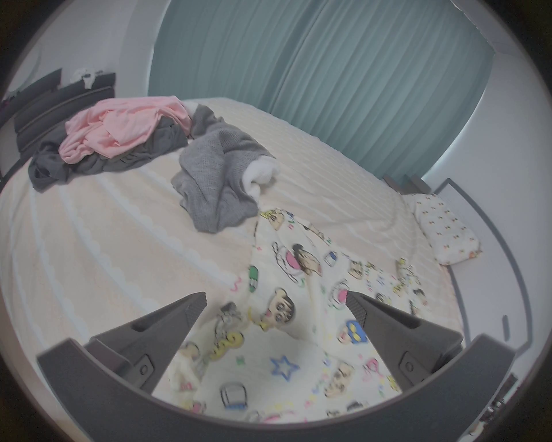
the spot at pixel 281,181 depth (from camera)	0.37 meters
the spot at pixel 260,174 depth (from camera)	0.25 meters
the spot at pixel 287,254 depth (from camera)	0.22 meters
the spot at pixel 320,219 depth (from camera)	0.33 meters
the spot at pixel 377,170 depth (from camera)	1.32 meters
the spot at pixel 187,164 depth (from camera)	0.18 meters
